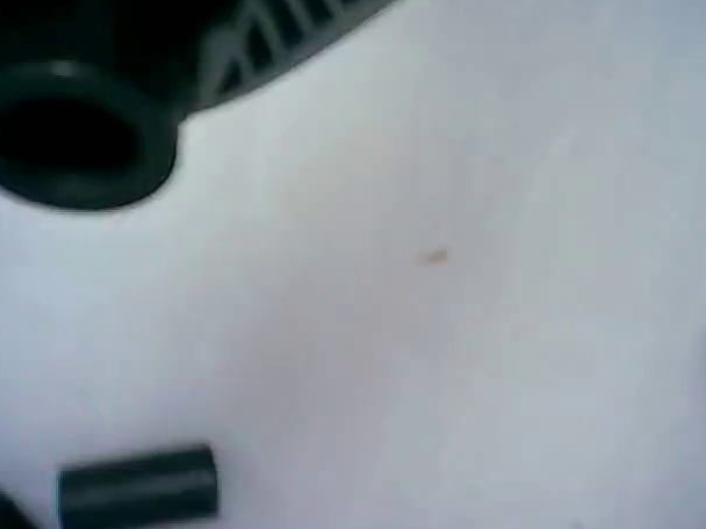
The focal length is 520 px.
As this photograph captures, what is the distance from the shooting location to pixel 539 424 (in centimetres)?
26.5

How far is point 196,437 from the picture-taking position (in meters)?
0.269

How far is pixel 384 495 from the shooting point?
25.8 centimetres

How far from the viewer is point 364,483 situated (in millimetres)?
260

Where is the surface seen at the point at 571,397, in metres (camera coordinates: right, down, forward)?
(0.113, 0.069, 0.269)

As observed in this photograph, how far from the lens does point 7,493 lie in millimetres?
264

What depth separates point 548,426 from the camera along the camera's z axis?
0.869 ft

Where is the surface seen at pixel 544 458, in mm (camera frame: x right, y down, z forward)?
(96, 97, 260)

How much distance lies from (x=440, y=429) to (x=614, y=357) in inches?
3.94

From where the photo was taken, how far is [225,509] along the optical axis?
0.259 metres

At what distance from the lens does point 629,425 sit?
0.263 meters

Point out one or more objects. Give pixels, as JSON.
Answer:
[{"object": "black sleeve", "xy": [139, 493]}]

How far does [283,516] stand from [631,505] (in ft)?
0.556
